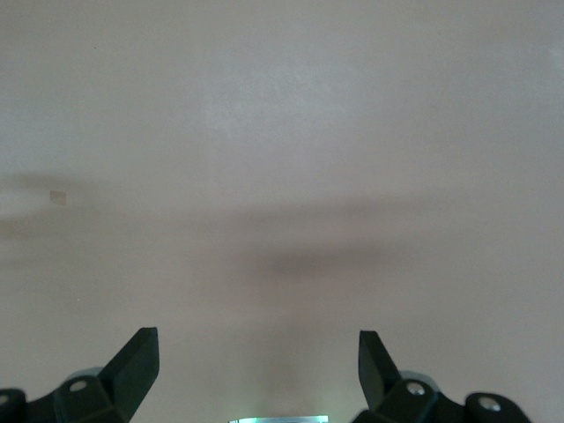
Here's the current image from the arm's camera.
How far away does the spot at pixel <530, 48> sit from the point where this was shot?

roughly 52.3 cm

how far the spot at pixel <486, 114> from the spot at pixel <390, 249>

roughly 26.9 cm

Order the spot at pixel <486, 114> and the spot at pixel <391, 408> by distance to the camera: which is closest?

the spot at pixel <391, 408>

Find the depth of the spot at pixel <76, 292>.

roughly 63.1 cm

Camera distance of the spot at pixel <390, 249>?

roughly 59.5 cm

